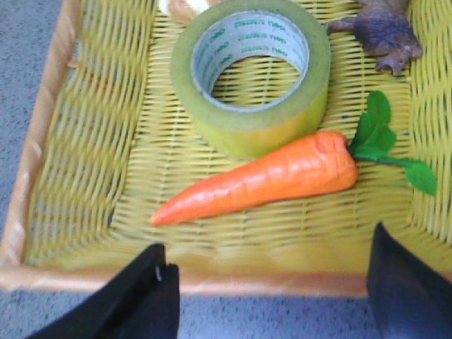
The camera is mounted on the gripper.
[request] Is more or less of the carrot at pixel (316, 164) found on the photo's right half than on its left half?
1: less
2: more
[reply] 2
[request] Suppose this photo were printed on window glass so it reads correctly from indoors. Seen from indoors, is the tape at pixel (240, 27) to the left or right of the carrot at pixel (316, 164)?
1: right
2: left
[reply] 2
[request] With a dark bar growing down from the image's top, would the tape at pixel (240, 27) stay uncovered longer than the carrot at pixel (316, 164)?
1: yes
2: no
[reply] 2
